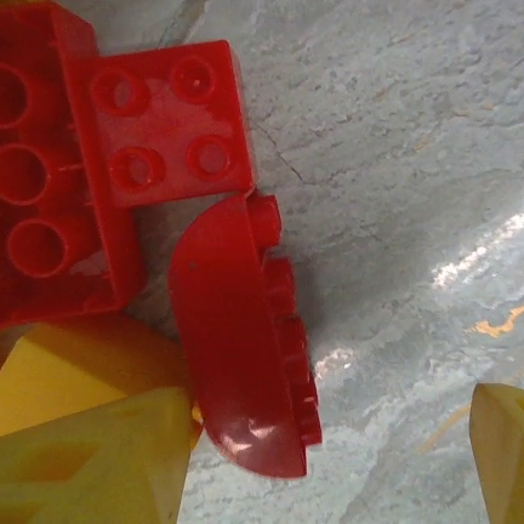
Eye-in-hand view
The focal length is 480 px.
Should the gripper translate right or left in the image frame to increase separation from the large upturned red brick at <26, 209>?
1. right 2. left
1
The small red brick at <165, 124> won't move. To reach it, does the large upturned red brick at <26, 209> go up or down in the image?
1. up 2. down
1
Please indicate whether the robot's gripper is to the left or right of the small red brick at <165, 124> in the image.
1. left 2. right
2
